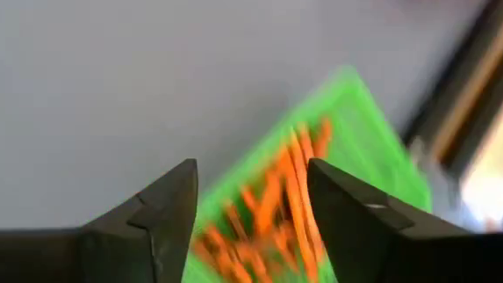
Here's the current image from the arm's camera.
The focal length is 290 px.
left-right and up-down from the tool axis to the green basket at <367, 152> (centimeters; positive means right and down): (8.8, 3.5)
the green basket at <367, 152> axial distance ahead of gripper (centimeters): 8.6
